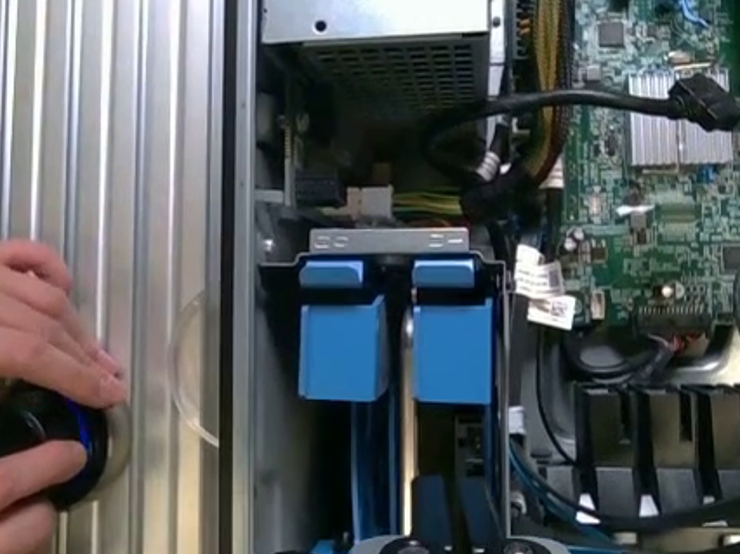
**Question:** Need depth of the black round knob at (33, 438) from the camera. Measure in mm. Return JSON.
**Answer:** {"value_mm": 326}

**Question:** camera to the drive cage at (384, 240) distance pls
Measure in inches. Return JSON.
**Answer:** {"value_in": 7.5}

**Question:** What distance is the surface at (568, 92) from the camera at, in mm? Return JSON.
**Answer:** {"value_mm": 229}

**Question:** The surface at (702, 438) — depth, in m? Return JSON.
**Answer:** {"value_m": 0.235}

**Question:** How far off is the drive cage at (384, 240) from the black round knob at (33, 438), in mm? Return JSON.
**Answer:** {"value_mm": 226}

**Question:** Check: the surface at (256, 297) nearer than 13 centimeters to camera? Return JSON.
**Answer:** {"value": false}

